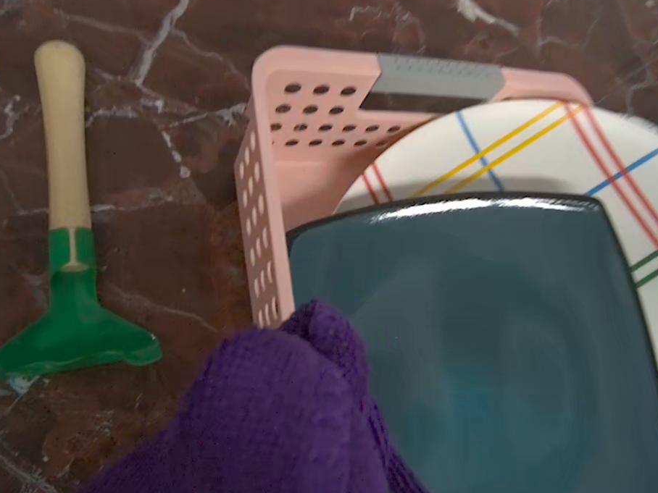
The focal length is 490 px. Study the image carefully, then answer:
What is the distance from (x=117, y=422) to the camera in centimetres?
22.3

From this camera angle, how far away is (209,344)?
0.809 feet

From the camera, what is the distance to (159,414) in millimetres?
230

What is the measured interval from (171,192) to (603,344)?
0.746ft

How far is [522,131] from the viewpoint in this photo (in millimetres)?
278

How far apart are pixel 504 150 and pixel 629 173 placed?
0.223 ft

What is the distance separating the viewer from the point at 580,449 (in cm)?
22.6

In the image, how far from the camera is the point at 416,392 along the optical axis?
0.230 meters

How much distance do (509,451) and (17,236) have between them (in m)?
0.245

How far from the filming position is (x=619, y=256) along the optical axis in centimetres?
24.1

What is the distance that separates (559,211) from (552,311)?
0.154 ft

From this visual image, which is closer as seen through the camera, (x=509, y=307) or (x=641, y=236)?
(x=509, y=307)

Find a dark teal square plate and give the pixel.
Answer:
[487, 395]

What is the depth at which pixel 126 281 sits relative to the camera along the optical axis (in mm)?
240

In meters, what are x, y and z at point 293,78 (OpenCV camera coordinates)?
(-0.016, -0.072, 0.219)

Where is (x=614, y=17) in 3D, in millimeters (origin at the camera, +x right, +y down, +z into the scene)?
(283, -214, 475)

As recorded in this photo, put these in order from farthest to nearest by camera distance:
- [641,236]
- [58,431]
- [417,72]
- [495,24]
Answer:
[495,24] > [641,236] > [417,72] > [58,431]

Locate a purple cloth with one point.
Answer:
(261, 470)

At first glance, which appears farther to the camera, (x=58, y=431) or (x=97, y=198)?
(x=97, y=198)
